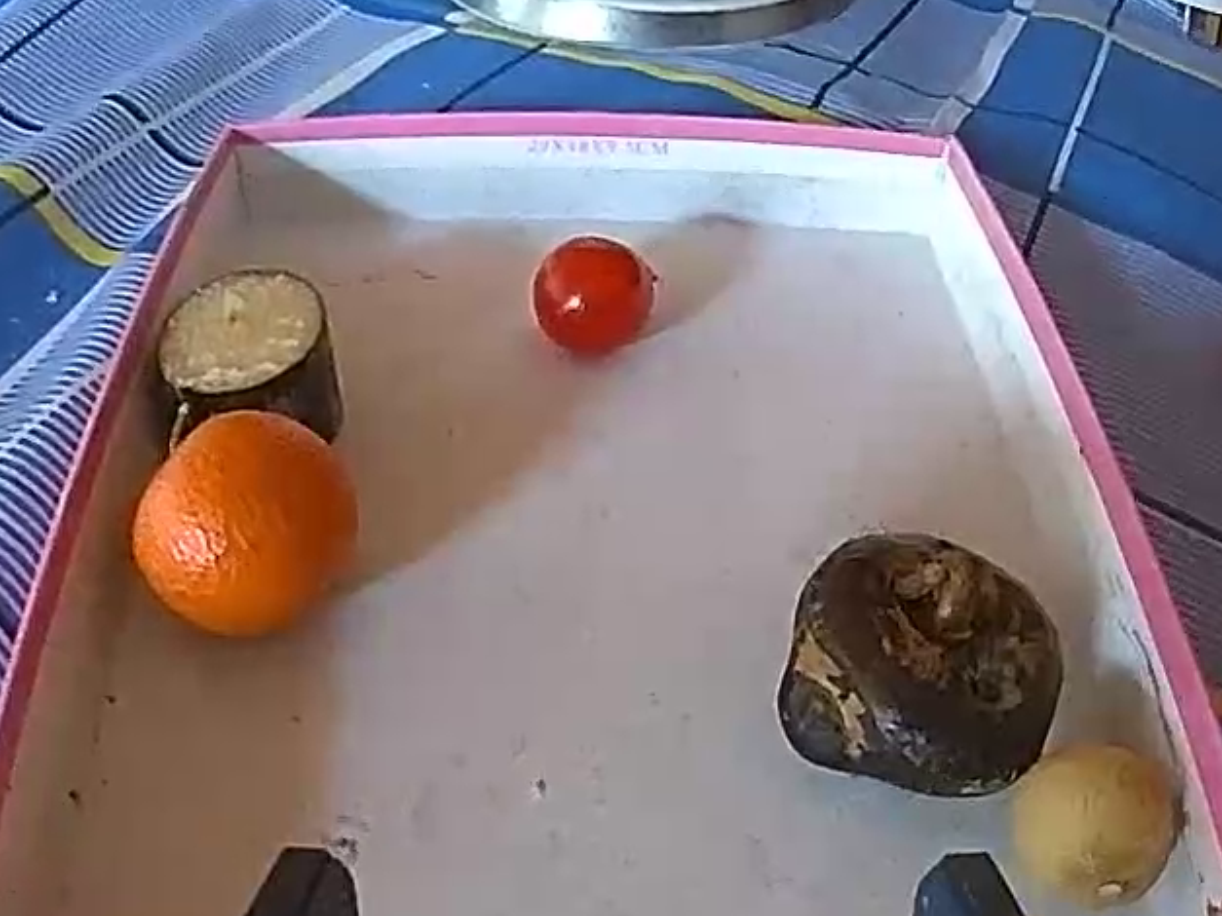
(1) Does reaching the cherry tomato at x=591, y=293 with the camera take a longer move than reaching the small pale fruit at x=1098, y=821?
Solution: yes
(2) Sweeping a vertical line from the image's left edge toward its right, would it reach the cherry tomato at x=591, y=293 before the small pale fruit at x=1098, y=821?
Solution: yes
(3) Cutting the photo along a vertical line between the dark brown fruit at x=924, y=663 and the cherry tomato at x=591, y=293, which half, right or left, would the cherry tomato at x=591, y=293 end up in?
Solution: left
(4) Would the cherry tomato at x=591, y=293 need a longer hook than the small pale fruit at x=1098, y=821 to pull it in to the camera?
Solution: yes
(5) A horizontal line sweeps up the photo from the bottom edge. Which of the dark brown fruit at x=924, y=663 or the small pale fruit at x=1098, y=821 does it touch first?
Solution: the small pale fruit
